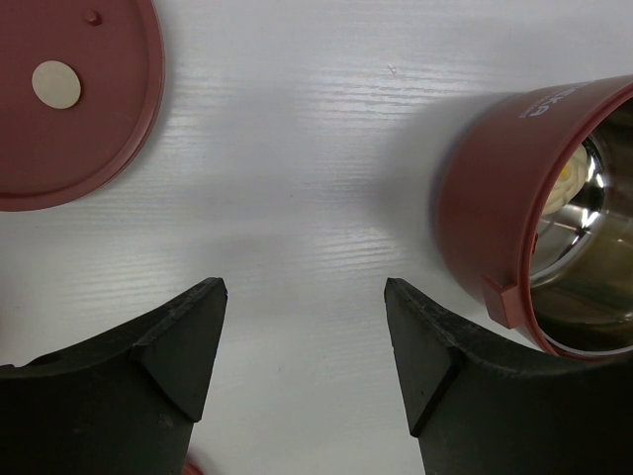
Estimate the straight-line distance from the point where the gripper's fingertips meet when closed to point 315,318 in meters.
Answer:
0.11

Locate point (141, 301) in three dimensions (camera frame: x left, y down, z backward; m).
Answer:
(0.105, 0.034, -0.227)

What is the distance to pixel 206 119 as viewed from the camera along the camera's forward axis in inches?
8.15

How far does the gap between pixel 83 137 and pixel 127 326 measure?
136 mm

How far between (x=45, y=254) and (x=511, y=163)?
24.3 centimetres

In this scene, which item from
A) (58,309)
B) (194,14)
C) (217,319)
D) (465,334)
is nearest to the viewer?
(465,334)

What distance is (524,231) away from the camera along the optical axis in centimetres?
16.1

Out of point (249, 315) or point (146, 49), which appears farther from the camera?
point (249, 315)

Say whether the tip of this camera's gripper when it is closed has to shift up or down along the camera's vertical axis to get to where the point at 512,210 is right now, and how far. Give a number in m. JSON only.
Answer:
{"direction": "up", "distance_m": 0.030}

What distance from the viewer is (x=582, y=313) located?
229 millimetres

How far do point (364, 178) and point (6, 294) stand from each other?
0.21 meters

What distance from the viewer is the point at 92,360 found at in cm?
7.3

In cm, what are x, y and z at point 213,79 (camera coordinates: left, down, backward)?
(5.6, -8.6, -20.2)

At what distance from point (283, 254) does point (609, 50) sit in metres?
0.24

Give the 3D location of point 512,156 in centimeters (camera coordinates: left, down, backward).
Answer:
(-8.9, -4.0, -17.7)

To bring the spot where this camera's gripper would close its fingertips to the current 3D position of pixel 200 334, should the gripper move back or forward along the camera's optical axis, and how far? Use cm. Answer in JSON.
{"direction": "back", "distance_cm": 3.0}

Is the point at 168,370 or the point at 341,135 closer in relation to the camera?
the point at 168,370

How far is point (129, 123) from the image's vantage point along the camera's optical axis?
190 mm

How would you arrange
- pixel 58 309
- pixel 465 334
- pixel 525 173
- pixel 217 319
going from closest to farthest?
1. pixel 465 334
2. pixel 217 319
3. pixel 525 173
4. pixel 58 309

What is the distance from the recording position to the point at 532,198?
15.9 cm

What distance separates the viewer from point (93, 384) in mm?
64

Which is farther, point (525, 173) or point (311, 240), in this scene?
point (311, 240)

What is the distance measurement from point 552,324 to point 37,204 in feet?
0.91

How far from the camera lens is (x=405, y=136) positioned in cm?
23.3

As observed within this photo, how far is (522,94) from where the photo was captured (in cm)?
24.1

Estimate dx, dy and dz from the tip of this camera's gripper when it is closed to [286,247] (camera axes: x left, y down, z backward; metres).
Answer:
(0.014, -0.013, -0.088)

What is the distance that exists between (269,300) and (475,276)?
0.401 ft
